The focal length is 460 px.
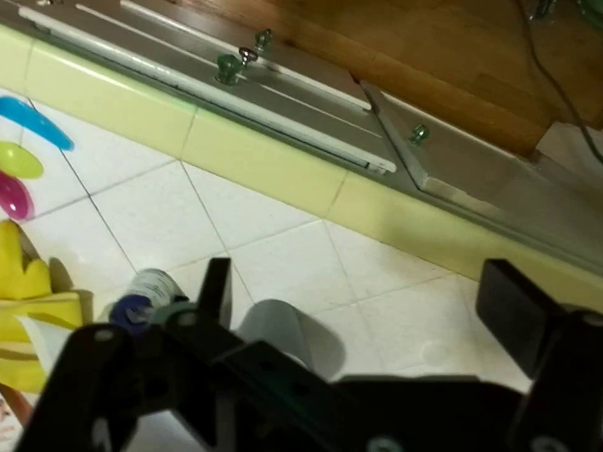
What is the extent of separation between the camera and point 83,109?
0.419 meters

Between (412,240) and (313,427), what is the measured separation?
419mm

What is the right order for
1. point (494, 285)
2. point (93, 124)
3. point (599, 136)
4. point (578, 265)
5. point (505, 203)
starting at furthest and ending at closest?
1. point (599, 136)
2. point (505, 203)
3. point (578, 265)
4. point (93, 124)
5. point (494, 285)

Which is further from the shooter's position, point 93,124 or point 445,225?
point 445,225

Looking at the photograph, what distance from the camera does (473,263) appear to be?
0.489 m

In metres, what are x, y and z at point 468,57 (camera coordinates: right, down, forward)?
(0.434, -0.442, 1.248)

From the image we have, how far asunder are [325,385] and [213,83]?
1.590 ft

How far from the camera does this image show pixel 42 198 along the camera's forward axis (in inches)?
18.41

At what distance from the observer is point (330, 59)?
1245mm

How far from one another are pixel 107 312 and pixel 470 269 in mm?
388

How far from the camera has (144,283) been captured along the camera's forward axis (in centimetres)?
47.3

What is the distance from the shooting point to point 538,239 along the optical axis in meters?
0.537

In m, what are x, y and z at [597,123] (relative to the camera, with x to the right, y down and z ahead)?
(0.798, -0.279, 1.319)

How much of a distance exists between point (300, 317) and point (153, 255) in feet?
0.585

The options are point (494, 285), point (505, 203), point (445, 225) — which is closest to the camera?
point (494, 285)

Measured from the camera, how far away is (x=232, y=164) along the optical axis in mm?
442

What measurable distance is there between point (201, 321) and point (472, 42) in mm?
1310

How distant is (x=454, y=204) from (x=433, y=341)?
158 mm

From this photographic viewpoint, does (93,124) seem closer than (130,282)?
Yes

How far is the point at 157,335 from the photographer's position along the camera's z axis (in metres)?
0.113

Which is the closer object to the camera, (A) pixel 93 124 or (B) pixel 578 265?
(A) pixel 93 124

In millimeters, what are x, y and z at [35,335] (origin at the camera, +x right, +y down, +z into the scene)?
(-287, 119, 478)

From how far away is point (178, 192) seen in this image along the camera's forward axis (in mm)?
461
